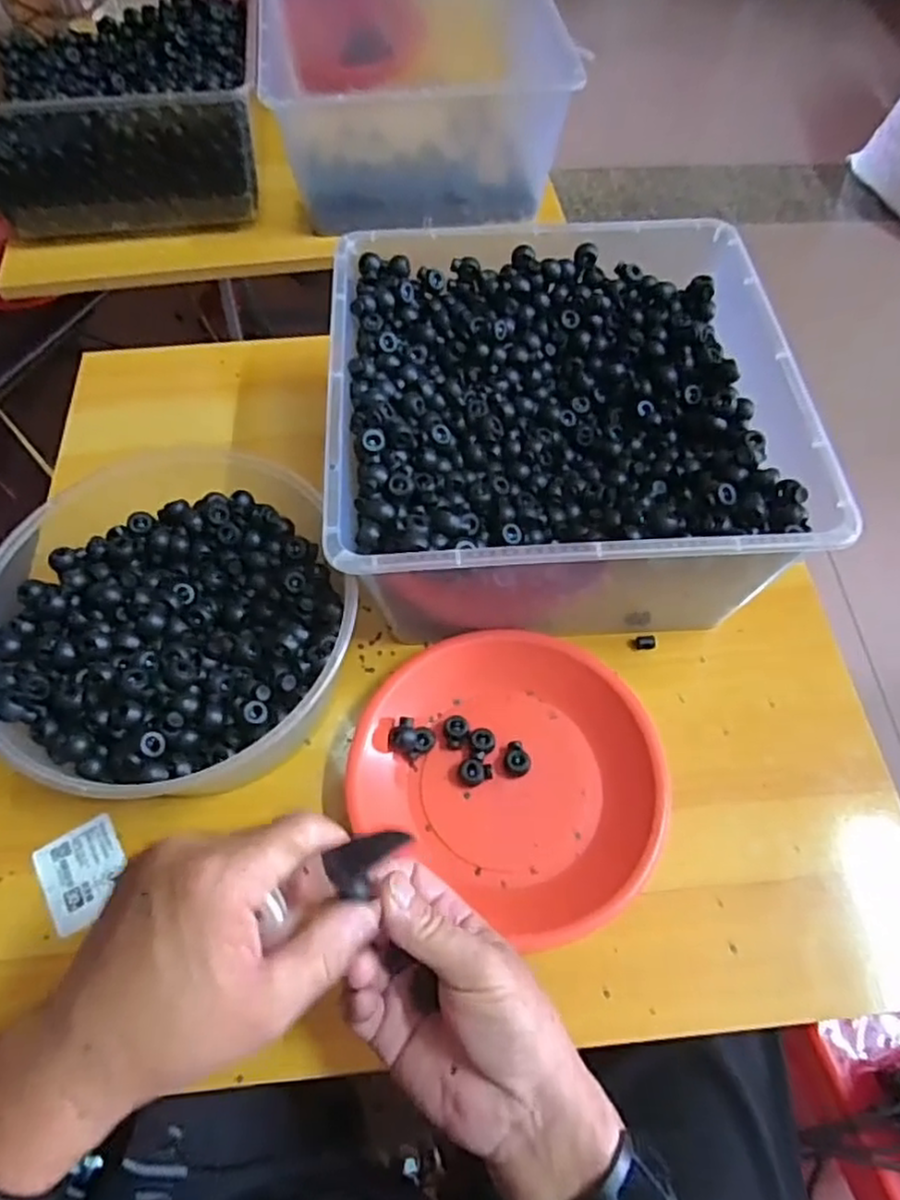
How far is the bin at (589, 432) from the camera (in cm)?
52.3
